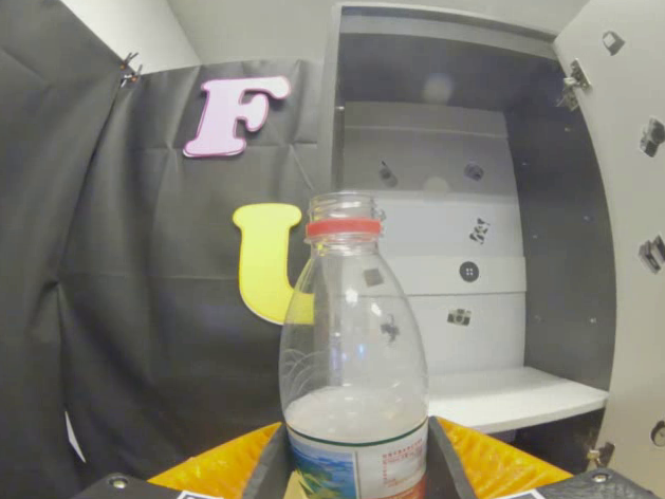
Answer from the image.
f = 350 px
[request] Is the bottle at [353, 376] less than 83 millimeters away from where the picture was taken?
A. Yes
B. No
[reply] B
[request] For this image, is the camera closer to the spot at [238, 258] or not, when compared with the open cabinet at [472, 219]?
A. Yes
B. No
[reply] B
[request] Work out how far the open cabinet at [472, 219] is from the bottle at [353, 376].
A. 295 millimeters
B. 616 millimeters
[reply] B
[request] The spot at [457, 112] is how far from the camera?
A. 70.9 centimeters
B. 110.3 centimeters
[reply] A
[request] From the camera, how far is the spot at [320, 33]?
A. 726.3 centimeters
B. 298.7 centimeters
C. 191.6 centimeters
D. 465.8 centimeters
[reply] C
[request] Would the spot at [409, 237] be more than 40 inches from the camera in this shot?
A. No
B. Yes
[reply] A
